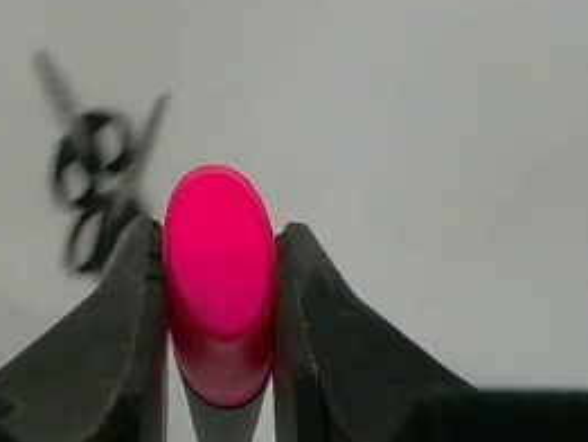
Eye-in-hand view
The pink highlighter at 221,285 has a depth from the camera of 128 mm.
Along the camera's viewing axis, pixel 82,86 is 577 mm out.
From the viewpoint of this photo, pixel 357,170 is 428 mm away.
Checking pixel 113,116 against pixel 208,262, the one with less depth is pixel 208,262.
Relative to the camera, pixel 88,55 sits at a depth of 584 mm.
